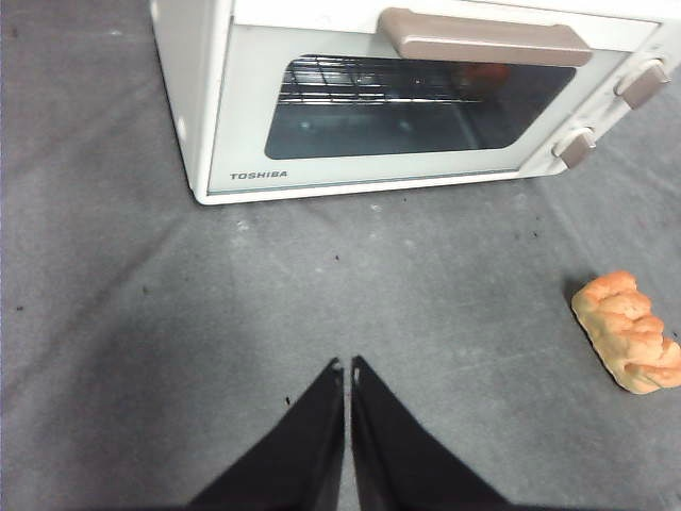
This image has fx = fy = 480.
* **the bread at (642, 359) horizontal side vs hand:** right
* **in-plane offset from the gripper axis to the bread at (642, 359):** 9.2 inches to the right, 5.5 inches down
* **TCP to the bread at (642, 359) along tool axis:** 8.6 inches
